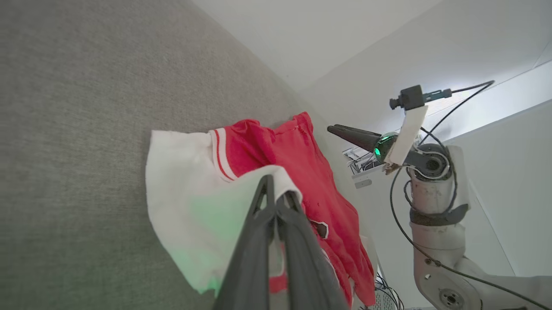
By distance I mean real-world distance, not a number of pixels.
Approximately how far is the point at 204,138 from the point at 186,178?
39 millimetres

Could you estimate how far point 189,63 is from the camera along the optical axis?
19.8 cm

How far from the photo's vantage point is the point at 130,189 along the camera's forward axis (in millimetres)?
124

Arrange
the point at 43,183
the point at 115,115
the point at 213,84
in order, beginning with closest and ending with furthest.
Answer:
the point at 43,183 → the point at 115,115 → the point at 213,84

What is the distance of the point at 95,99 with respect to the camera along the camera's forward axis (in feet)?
0.406

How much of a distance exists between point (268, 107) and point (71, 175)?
21.9 cm

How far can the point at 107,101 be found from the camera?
0.422ft

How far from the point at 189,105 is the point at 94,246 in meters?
0.115

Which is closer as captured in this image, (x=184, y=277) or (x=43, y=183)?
(x=43, y=183)

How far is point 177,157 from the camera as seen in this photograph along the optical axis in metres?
0.149

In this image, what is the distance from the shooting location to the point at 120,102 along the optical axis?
0.441ft

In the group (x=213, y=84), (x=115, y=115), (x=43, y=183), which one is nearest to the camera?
(x=43, y=183)

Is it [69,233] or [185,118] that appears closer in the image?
[69,233]

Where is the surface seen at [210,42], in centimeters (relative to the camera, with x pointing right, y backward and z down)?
(-7.2, -23.8, -12.0)

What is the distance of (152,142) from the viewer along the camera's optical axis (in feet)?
0.467

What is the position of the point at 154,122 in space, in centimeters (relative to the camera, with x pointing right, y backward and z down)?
(-8.4, -14.8, -1.8)

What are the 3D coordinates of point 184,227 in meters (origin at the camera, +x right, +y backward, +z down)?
(-0.058, -0.136, 0.050)

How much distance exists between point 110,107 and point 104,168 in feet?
0.128

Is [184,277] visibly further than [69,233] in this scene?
Yes

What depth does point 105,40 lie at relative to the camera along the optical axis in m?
0.142

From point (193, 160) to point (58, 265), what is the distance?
0.291 ft

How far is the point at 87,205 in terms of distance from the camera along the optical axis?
106 mm

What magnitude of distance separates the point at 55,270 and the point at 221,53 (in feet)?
0.764
